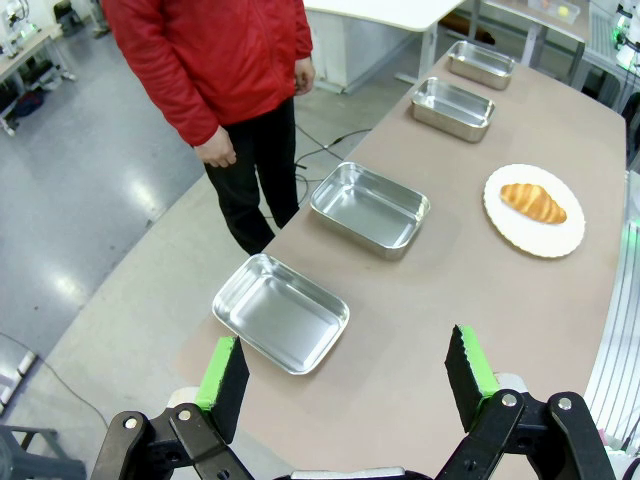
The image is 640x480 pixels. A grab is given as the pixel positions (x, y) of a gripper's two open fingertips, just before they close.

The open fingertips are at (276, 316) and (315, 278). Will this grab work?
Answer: Yes

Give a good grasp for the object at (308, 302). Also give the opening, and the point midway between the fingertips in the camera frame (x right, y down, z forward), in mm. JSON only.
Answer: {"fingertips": [[269, 316], [306, 274]], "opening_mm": 89, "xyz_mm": [-49, 76, 552]}

